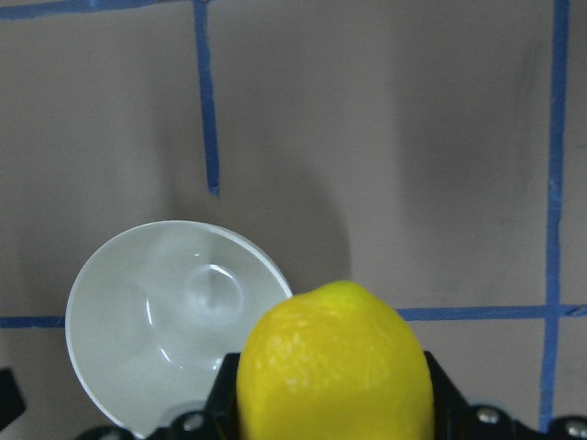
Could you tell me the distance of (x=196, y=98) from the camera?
31.0 cm

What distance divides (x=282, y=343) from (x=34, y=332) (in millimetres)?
312

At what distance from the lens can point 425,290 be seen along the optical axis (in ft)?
1.049

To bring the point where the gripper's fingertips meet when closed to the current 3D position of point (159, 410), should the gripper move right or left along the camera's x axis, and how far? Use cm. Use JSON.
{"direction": "left", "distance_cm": 10.8}

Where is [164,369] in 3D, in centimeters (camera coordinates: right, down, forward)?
(-9.9, 11.4, 32.4)

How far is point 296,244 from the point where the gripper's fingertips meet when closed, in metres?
0.167

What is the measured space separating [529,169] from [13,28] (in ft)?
1.270

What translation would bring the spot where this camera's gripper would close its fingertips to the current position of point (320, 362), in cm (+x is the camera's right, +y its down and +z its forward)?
(-0.4, -1.6, -3.7)

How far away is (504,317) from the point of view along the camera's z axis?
1.044 ft

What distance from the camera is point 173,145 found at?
0.317m

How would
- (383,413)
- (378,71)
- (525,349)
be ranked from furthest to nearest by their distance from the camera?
(525,349) → (378,71) → (383,413)

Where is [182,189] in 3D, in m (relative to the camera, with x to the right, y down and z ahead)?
(-0.085, -0.023, 0.323)

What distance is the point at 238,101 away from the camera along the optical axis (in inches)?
12.11

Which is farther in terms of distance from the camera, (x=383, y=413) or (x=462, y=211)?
(x=462, y=211)

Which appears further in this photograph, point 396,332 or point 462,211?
point 462,211

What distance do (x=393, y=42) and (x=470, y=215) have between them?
134mm

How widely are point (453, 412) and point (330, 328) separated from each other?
1.59 inches

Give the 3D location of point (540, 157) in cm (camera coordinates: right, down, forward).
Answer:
(17.1, -4.4, 29.7)

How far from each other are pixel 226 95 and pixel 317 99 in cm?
6.6

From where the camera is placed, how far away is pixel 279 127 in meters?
0.309

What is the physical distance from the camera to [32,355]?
1.171 ft

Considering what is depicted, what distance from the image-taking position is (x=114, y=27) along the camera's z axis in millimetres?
306

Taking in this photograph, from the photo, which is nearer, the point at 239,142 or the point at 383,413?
the point at 383,413

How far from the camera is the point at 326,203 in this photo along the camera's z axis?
31.5cm

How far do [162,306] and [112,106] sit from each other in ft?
0.516

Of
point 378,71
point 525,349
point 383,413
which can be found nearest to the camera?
point 383,413

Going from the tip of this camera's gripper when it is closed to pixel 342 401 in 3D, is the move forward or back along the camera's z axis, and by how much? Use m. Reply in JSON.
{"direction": "back", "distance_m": 0.041}
